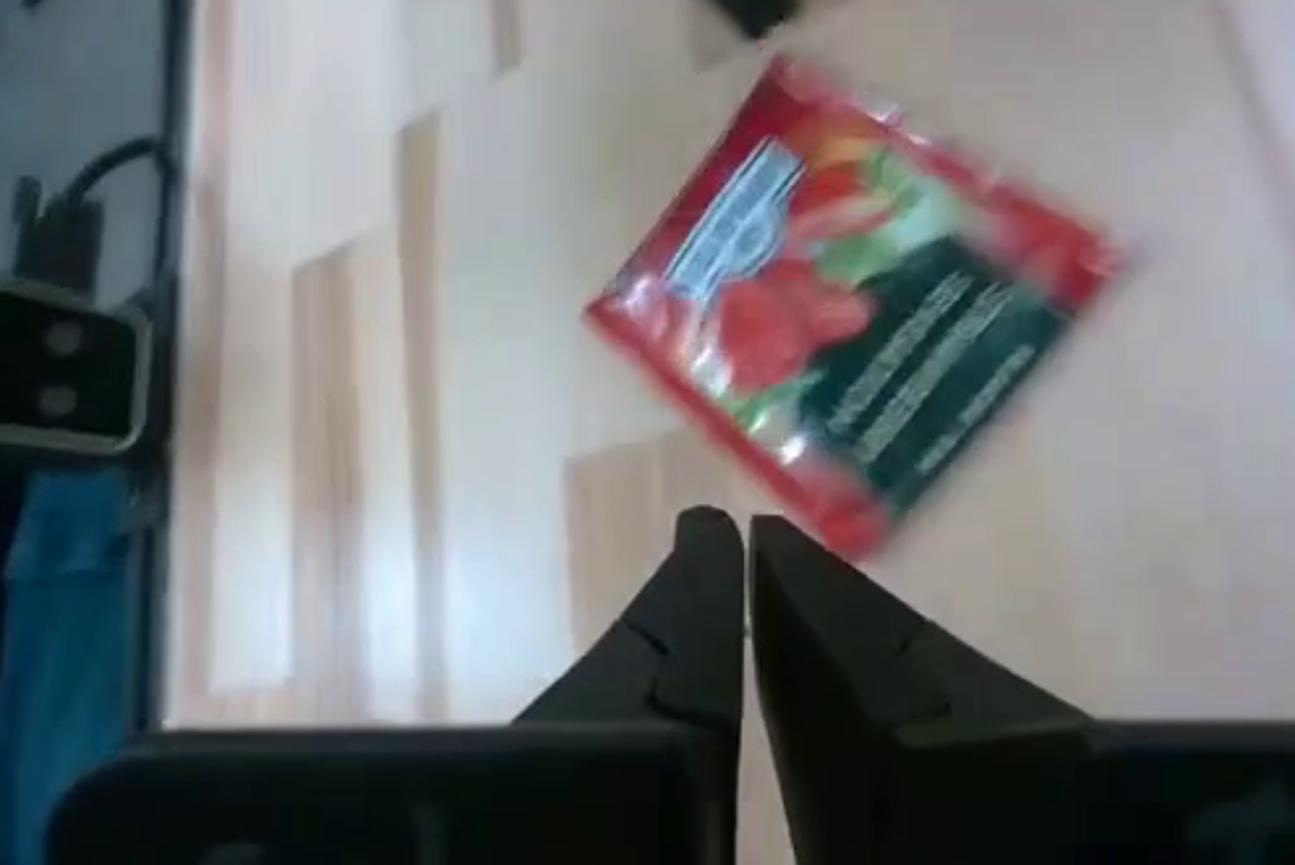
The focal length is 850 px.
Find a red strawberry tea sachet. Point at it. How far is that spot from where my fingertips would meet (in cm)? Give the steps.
Where the fingertips would meet: at (742, 543), depth ≈ 10.9 cm
Red strawberry tea sachet: at (852, 304), depth ≈ 14.9 cm
Forward = object depth - fingertip depth = 14.9 - 10.9 = 4.0 cm
Right of the fingertips ≈ 2.3 cm
Down from the fingertips ≈ -3.5 cm
Total distance = √(forward² + right² + down²) = √(4.0² + 2.3² + (-3.5)²) = 5.8 cm
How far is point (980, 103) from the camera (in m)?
0.145
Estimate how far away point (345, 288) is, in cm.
22.4
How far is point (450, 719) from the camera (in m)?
0.179
